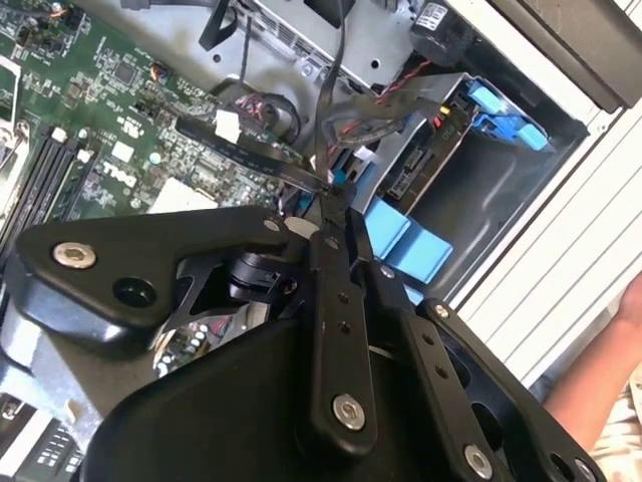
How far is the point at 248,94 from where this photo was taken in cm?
30.2

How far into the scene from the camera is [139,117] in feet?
0.984

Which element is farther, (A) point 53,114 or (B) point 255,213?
(A) point 53,114

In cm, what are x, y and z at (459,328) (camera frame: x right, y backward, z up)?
(4.0, -11.3, -2.5)

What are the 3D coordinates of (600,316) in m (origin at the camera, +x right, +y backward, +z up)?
(0.499, -0.700, -0.136)

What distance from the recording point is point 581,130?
0.626 feet

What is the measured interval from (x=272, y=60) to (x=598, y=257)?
0.390 metres

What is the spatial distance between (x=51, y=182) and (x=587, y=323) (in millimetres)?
556

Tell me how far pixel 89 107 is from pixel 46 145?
0.041m

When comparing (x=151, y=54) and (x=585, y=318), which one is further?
(x=585, y=318)

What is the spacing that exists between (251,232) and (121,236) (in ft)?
0.109

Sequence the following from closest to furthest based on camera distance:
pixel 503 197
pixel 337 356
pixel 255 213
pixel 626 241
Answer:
pixel 337 356, pixel 255 213, pixel 503 197, pixel 626 241

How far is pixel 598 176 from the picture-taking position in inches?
15.22

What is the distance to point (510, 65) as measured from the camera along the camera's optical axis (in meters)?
0.191

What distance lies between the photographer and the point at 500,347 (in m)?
0.450

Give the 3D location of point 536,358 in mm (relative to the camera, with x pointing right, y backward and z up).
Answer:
(255, -466, -140)

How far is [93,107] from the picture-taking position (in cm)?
29.4

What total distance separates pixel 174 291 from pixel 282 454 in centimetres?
3.5

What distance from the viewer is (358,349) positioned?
80 mm

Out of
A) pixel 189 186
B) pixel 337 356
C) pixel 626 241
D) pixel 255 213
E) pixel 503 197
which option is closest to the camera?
pixel 337 356

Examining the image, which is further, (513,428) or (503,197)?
(503,197)

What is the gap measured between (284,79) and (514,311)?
13.38 inches

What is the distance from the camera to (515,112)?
0.656ft
